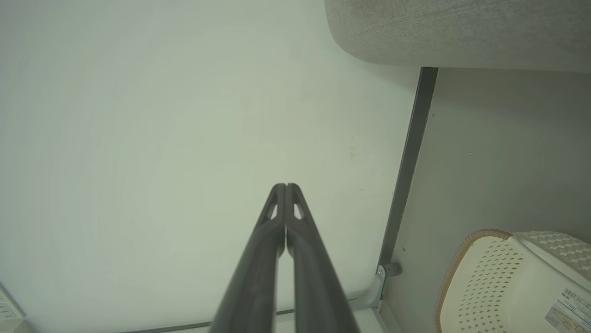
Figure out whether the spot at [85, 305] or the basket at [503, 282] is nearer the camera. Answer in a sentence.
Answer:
The basket at [503, 282] is closer to the camera.
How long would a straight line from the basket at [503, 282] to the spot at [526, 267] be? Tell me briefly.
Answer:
Best guess: 5.7 cm.
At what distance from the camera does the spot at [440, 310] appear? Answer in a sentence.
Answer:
The camera is 45.7 cm from the spot at [440, 310].
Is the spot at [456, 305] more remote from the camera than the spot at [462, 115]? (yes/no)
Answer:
no
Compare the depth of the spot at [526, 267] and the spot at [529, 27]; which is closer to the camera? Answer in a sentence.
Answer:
The spot at [529, 27] is nearer the lens.
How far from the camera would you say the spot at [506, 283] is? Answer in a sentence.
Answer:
It's 44.1 cm away.
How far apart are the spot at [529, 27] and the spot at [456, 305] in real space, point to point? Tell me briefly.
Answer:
Somewhere around 51.2 cm.
